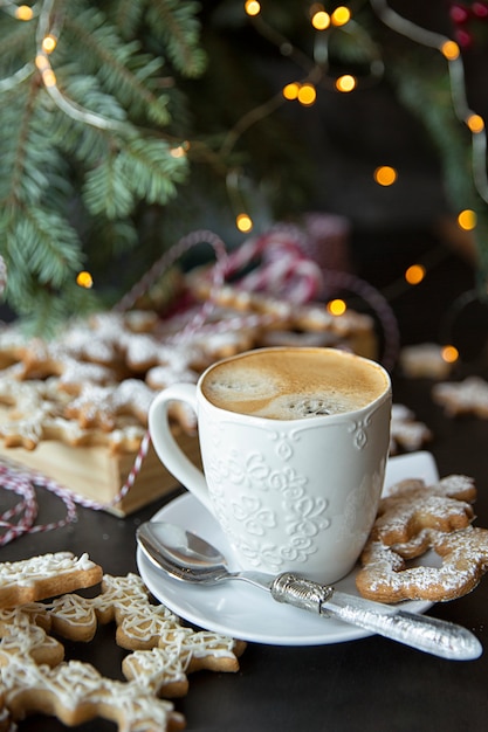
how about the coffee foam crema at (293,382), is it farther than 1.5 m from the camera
Nope
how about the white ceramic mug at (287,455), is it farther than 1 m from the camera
Nope
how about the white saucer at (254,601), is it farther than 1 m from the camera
Nope
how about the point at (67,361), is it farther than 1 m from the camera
Nope
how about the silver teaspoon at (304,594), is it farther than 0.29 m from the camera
Yep
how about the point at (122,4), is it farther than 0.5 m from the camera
Yep
